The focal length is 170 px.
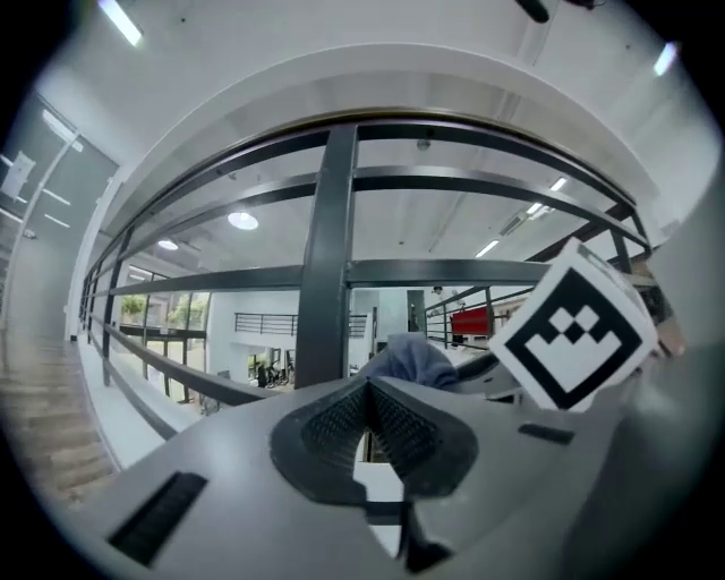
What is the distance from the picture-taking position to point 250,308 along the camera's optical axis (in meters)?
6.994

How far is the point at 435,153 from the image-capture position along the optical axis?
266.0 centimetres

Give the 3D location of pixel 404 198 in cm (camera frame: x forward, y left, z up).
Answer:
(403.4, -99.0, 238.1)

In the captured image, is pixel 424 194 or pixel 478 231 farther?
pixel 478 231

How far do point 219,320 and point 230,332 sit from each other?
33.19 inches

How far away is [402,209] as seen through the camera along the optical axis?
14.561 feet

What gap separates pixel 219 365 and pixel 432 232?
32.646 feet

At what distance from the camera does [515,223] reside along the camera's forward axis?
3234mm

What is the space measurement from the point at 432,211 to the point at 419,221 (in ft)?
1.916

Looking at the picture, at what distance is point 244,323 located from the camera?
22.211 feet

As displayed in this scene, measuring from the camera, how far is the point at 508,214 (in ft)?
12.333

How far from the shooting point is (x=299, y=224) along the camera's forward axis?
16.322 ft

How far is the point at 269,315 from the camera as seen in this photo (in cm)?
679.8

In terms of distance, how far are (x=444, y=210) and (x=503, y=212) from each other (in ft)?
5.516

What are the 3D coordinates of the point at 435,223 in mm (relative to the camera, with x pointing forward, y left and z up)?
(5002, -2187, 2142)
